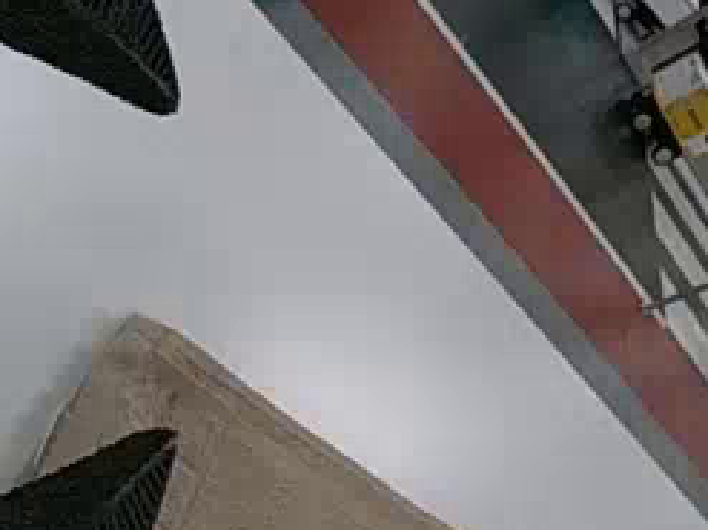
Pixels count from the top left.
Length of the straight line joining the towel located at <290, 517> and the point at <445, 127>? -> 92.6 in or so.
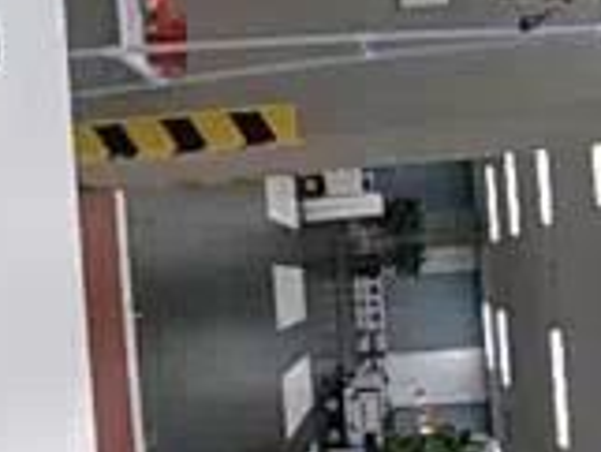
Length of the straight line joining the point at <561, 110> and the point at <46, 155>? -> 72.0 in or so.
